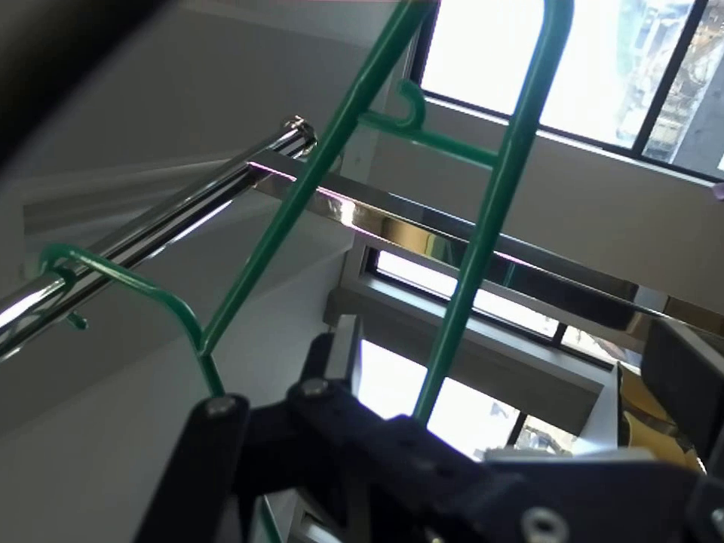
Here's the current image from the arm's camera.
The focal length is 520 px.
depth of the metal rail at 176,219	349 millimeters.
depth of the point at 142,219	337 millimeters.
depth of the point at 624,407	2610 millimeters.
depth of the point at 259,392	3714 millimeters.
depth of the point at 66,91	1154 millimeters.
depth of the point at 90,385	1740 millimeters.
